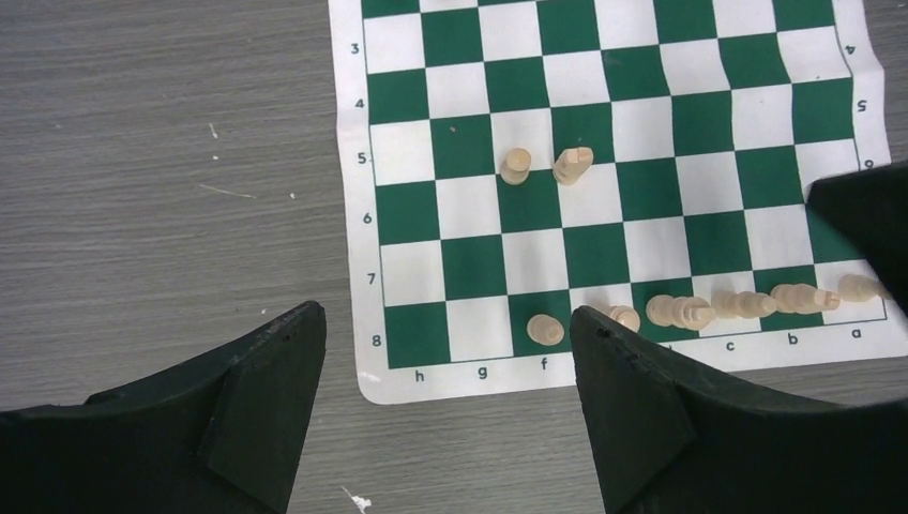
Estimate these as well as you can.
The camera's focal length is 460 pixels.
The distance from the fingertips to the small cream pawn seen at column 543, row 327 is 12.9 cm.
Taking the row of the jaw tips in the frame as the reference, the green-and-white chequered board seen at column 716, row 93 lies above it.
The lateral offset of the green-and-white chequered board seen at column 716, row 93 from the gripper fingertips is 16.5 cm right.
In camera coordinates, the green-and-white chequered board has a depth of 28.3 cm.
